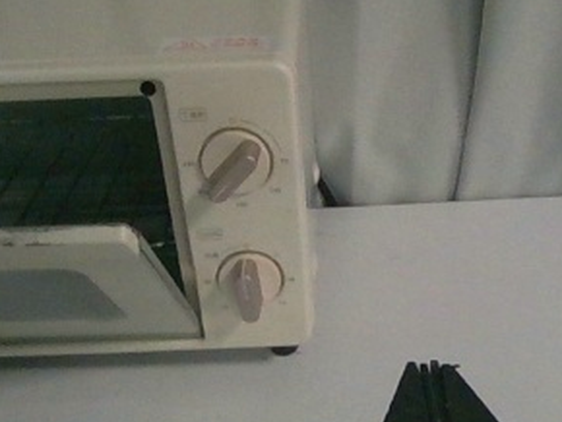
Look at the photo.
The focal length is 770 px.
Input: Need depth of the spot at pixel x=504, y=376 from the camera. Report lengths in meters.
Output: It's 0.467 meters away.
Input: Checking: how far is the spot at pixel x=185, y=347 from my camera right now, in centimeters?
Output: It's roughly 46.5 centimeters from the lens.
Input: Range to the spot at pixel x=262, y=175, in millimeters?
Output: The camera is 402 millimeters from the spot at pixel x=262, y=175.
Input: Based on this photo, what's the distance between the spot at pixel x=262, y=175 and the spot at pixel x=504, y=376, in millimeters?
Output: ~201 millimeters
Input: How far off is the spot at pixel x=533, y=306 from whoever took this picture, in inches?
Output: 20.6 inches.
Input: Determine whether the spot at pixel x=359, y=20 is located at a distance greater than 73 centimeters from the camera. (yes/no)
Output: no
